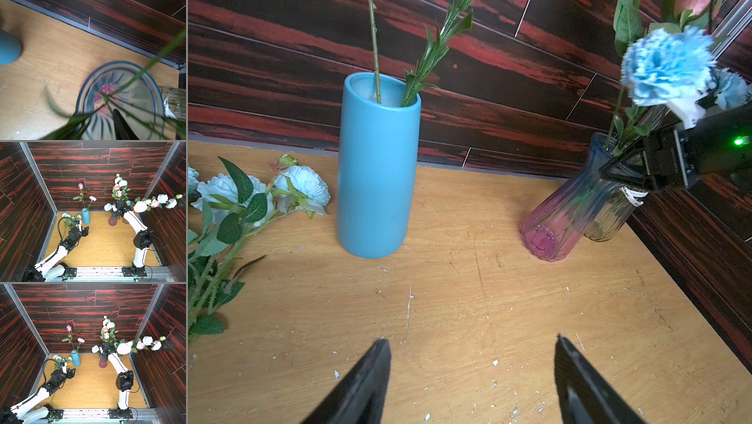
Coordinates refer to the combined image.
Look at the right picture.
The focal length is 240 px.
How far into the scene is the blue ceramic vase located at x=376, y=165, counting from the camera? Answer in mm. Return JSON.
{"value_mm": 248}
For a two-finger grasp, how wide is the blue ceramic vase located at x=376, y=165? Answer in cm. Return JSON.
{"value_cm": 8.3}
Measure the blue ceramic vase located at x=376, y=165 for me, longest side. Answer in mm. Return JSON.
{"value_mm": 219}
